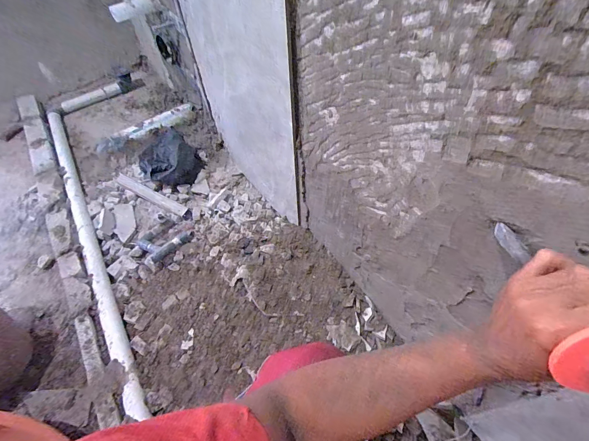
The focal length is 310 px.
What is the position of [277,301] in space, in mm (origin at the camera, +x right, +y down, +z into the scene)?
(-45, 214, 820)

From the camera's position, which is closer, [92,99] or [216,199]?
[216,199]

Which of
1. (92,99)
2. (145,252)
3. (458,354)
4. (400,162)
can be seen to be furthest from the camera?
(92,99)

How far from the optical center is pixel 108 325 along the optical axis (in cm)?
86.4

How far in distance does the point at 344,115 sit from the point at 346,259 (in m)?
0.39

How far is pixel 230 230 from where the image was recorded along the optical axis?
1055 millimetres

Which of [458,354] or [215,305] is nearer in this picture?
[458,354]

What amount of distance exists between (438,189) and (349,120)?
0.625 ft

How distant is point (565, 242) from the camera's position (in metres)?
0.32

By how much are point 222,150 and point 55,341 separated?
876mm

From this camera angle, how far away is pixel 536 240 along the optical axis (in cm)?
33.8

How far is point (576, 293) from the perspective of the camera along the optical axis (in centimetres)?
23.8

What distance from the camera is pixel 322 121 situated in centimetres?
59.2

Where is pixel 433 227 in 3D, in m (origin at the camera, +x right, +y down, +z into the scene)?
(0.211, 0.011, 0.472)

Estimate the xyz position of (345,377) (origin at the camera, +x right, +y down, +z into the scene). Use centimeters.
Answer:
(5.5, 16.9, 33.5)

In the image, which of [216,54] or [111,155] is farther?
[111,155]

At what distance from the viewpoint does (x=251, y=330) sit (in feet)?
2.64

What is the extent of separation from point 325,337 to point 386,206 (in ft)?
1.28

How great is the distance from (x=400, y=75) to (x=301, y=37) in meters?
0.21

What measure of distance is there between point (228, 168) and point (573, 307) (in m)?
1.15

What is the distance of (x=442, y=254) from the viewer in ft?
1.59

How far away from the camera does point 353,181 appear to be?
600 millimetres

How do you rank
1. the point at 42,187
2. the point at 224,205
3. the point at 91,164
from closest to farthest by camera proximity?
the point at 224,205, the point at 42,187, the point at 91,164
